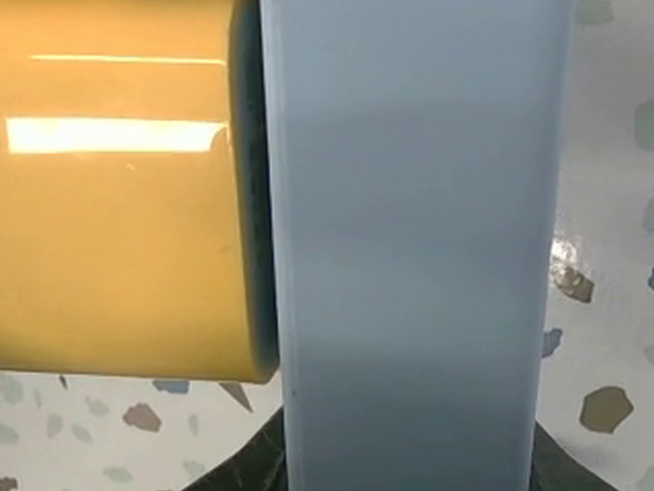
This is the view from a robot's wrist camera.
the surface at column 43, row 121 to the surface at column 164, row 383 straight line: 24cm
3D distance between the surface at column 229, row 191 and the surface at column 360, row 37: 2cm
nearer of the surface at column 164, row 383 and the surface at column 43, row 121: The surface at column 43, row 121
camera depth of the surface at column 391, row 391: 9cm
